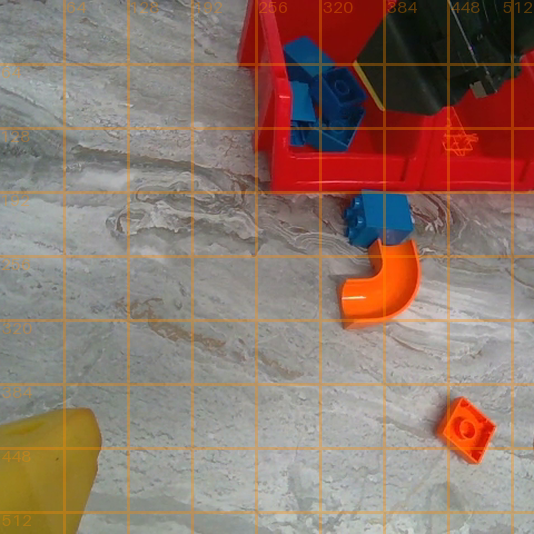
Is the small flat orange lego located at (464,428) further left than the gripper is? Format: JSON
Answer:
{"result": false}
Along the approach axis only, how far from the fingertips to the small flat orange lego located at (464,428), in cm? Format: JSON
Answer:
{"result_cm": 15.4}
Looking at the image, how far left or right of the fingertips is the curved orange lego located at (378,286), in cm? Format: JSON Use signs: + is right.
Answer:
{"right_cm": 4.7}
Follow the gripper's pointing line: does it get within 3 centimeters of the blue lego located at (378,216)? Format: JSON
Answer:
{"result": false}
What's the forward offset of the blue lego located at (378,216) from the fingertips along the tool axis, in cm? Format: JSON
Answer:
{"result_cm": 23.5}
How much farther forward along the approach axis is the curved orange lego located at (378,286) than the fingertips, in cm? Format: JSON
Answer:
{"result_cm": 21.0}
